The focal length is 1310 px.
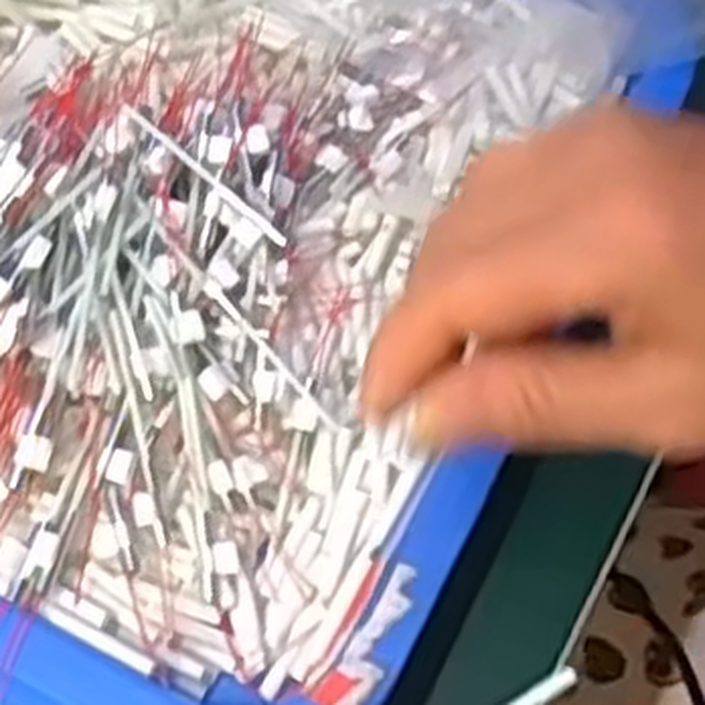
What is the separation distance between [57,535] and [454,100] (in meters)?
0.18

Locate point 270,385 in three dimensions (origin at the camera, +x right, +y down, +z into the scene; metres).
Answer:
(-0.023, 0.009, 0.363)

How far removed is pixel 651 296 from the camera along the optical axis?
279 millimetres

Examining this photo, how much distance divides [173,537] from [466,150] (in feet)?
0.50

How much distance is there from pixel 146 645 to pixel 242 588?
30mm

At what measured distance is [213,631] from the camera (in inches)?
14.00

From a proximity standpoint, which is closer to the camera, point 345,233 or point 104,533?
point 104,533

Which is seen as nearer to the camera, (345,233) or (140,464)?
(140,464)

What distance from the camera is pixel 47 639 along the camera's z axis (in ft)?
1.08

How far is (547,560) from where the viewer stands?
1.312ft

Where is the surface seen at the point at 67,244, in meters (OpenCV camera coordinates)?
(-0.080, -0.030, 0.361)

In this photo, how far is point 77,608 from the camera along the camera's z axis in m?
0.34

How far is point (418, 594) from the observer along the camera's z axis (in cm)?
33.7

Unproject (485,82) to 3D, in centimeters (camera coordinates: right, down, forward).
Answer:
(4.2, -8.7, 42.1)

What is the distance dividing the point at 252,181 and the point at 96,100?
0.227 ft

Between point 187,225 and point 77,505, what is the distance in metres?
0.09

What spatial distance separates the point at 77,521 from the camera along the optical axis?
1.161ft

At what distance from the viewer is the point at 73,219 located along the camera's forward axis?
362mm

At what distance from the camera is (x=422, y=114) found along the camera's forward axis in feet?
1.35

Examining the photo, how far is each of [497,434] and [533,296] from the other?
3.5 centimetres
